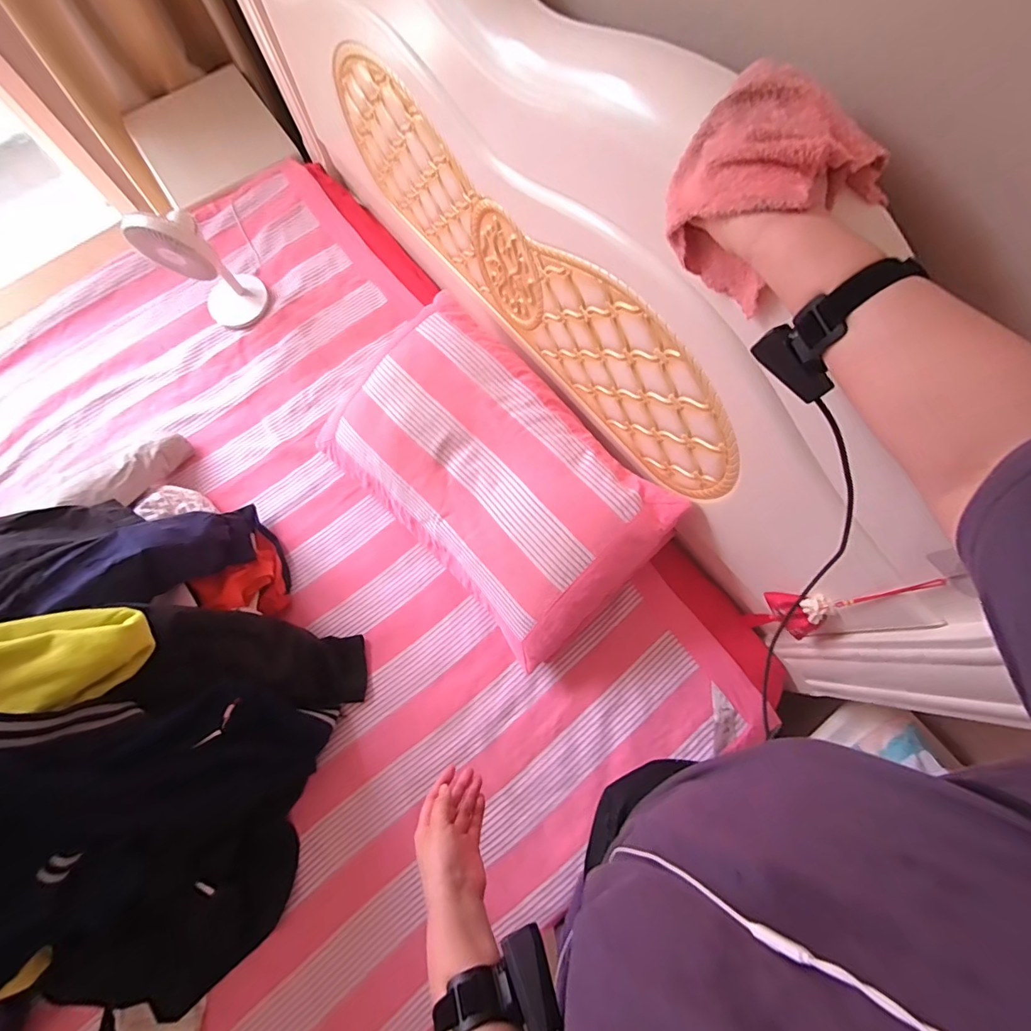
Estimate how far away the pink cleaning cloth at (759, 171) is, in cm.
41.0
